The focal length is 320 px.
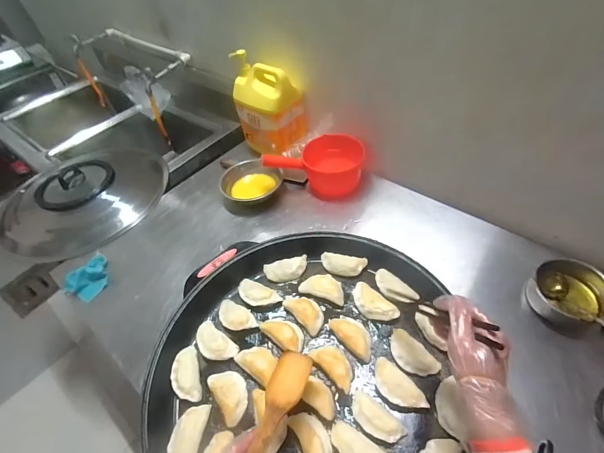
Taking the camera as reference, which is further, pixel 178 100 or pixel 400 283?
pixel 178 100

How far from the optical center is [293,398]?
1.474 ft

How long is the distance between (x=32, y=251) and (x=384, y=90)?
117.3cm

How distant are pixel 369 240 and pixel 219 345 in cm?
36.0

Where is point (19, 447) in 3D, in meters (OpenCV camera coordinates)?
(-1.236, 0.967, 1.423)

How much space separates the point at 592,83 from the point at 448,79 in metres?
0.286

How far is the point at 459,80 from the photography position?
30.25 inches

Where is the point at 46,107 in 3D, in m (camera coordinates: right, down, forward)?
(-1.229, -0.574, 1.609)

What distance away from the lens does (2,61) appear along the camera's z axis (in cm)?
200.3

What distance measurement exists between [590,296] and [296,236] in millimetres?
606

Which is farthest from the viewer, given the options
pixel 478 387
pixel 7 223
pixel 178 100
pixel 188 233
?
pixel 178 100

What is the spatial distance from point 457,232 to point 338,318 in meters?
0.408

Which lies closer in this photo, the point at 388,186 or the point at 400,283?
the point at 400,283

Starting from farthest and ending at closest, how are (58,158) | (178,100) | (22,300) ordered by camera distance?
(22,300), (178,100), (58,158)

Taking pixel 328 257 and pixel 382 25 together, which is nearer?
pixel 328 257

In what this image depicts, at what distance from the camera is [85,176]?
1.048 m

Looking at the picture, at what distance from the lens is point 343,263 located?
67.7 cm

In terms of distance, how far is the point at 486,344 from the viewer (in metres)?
0.351

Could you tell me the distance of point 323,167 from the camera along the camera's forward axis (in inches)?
36.15

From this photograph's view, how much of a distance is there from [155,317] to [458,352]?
673 millimetres

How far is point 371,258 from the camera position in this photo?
0.755m

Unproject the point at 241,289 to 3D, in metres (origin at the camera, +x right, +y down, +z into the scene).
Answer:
(-0.127, 0.134, 0.680)

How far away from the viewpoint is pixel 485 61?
71.4cm
